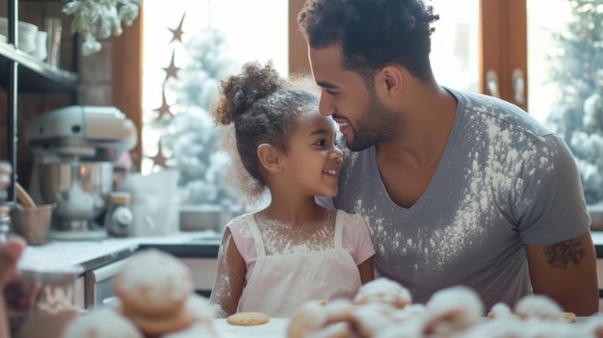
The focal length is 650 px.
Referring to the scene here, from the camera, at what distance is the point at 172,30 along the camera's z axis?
304 centimetres

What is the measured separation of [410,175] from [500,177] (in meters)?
0.20

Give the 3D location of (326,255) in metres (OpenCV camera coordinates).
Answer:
(0.05, 0.19, 1.44)

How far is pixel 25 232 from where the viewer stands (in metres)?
2.14

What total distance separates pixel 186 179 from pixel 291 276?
178 centimetres

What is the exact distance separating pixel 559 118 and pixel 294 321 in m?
2.64

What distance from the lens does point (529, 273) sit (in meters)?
1.48

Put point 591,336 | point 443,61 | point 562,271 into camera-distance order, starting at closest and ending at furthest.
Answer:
point 591,336
point 562,271
point 443,61

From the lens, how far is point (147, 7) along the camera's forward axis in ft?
10.3

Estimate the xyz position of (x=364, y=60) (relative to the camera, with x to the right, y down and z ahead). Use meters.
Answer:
(0.14, -0.24, 1.43)

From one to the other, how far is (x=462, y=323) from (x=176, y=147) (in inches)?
109

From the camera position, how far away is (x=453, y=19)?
9.79ft

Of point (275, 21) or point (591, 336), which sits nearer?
point (591, 336)

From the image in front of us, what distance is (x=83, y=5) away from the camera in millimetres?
2490

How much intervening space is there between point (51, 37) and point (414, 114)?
1.77 metres

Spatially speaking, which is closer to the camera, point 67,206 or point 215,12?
point 67,206

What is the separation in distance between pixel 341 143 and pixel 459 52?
1565mm

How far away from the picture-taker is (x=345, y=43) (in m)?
1.42

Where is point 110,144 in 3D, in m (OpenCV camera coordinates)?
(-0.80, -0.10, 2.70)

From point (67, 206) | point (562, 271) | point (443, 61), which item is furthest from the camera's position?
point (443, 61)

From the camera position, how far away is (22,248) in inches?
19.4

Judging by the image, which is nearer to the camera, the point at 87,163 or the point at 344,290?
the point at 344,290

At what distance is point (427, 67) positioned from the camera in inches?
59.1
